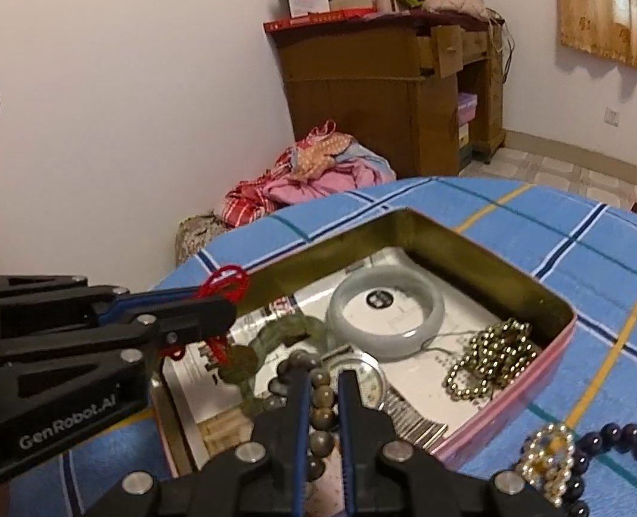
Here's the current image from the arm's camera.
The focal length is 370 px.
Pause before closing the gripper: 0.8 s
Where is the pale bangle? The pale bangle is inside the open tin, next to a string of shiny metallic beads.
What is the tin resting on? It is resting on a blue cloth with white, dark and yellow stripes.
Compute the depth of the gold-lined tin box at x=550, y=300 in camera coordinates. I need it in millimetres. 164 millimeters
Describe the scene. An open tin holding bangles, bead strings and a watch sits on a blue striped cloth, with black gripper jaws reaching in from the edges of the view. More beads lie on the cloth beside the tin. Behind it are a pile of crumpled fabric and a brown wooden desk against a white wall.
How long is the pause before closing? 0.8 s
